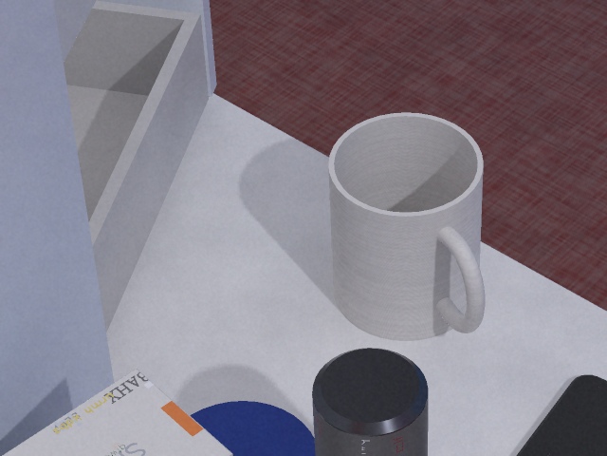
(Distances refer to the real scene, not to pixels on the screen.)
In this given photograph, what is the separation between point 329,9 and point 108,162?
153.9 centimetres

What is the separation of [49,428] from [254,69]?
178.1 centimetres

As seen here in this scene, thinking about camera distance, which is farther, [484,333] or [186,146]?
[186,146]

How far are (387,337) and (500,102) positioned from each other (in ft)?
4.854

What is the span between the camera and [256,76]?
2.584m

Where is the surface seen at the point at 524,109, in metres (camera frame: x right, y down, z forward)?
(0.289, -0.154, 2.514)

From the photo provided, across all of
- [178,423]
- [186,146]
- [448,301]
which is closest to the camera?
[178,423]

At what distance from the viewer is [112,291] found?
3.527ft

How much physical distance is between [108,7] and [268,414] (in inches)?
11.50

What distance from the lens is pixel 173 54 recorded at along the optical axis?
3.753ft

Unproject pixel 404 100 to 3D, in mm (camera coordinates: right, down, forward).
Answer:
(133, -168, 2537)

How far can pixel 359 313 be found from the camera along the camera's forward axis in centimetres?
107.7

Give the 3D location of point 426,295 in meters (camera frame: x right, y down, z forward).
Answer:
(0.067, 0.037, 1.055)

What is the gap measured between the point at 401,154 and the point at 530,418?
6.59 inches

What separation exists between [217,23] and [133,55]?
4.866 feet

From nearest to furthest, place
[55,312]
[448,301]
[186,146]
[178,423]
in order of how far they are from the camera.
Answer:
1. [178,423]
2. [55,312]
3. [448,301]
4. [186,146]

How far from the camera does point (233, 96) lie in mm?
2555

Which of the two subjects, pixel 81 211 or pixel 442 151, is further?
pixel 442 151

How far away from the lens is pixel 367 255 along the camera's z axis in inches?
40.97

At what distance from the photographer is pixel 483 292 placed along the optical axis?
3.335 feet

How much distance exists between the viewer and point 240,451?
3.349 feet

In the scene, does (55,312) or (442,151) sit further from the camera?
(442,151)

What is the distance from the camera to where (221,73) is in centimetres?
259.1
